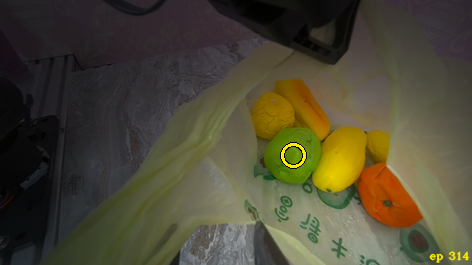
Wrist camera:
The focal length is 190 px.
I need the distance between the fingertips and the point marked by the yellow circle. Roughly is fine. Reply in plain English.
Right now, the point marked by the yellow circle is 182 mm from the gripper tips.
